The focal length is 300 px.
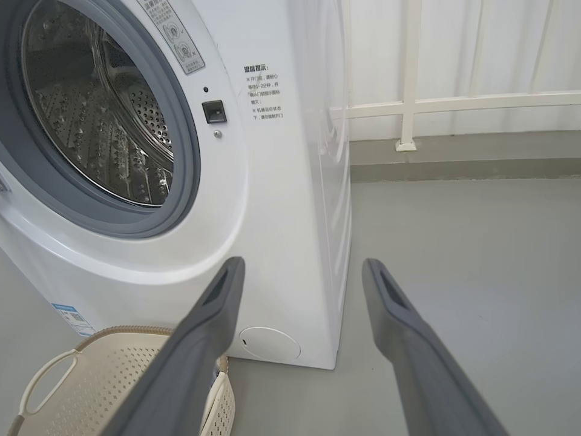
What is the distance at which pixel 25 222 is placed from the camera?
1.530 feet

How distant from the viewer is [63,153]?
0.474 metres

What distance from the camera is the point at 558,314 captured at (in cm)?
53.2

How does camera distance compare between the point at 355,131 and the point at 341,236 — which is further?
the point at 355,131

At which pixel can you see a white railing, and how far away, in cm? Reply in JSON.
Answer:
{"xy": [482, 100], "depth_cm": 92.3}

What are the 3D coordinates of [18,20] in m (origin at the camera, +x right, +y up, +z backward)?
(-0.328, 0.239, -0.340)

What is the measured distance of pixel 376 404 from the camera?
46.2 cm

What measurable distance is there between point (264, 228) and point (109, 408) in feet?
1.486

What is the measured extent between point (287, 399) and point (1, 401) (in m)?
0.584

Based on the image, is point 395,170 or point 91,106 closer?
point 91,106

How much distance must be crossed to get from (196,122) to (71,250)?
349 mm

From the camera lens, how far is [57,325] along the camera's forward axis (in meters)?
0.724

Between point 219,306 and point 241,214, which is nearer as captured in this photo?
point 219,306

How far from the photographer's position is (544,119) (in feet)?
3.279

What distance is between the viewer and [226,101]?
289mm

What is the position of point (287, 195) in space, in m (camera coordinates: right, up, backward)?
(-0.004, 0.023, -0.314)

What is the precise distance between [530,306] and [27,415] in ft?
2.806

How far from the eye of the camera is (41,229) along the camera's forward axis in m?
0.474
